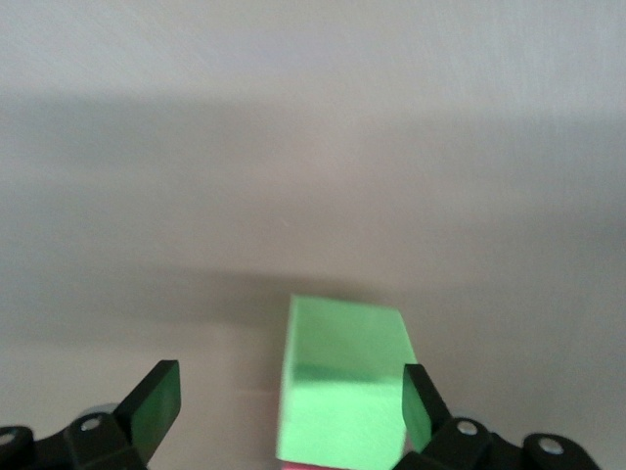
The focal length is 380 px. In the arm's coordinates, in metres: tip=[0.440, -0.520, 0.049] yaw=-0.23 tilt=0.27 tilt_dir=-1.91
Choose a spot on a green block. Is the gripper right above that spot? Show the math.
Green block: at (348, 352)
Going straight down, the gripper lands at: (292, 382)
Error right in the picture ~ 0.024 m
Error up in the picture ~ 0.010 m
Picture right, in the arm's axes = (cos(yaw), sin(yaw)) = (cos(-0.23), sin(-0.23)) = (0.974, -0.228)
Picture up, in the arm's axes = (-sin(yaw), cos(yaw)) = (0.228, 0.974)
Move = error right * picture right + error up * picture up = 0.024 * (0.974, -0.228) + 0.010 * (0.228, 0.974) = (0.026, 0.004) m
Goal = tip + move = (0.440, -0.520) + (0.026, 0.004) = (0.466, -0.516) m
Distance to move = sqrt(0.026**2 + 0.004**2) = 0.026 m
Lined up (within 0.02 m)? 0.026 >= 0.02, so no
